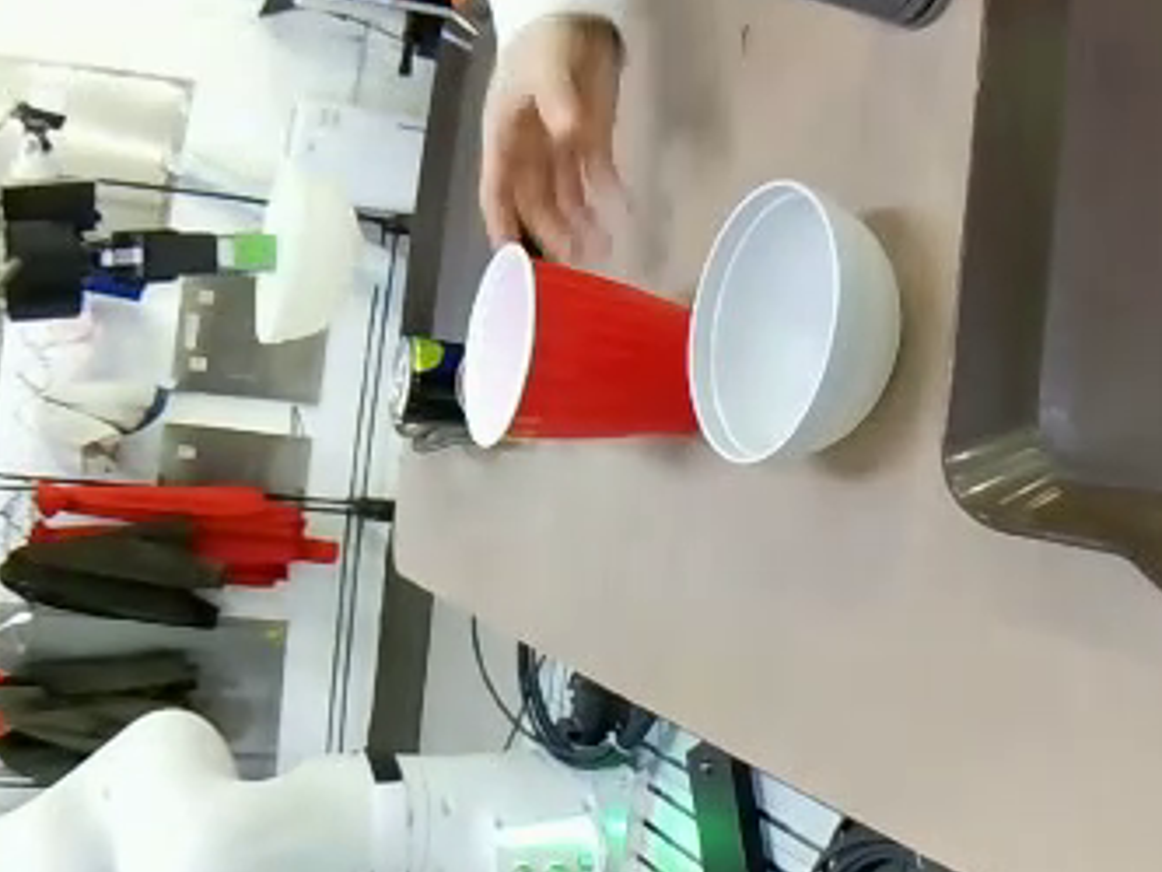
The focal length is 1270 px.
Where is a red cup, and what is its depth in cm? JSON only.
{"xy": [579, 351], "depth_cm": 56.8}
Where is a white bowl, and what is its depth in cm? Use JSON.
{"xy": [778, 271], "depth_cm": 53.2}
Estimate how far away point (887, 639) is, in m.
0.486
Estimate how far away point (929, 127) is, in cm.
47.7
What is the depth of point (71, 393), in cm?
388.0
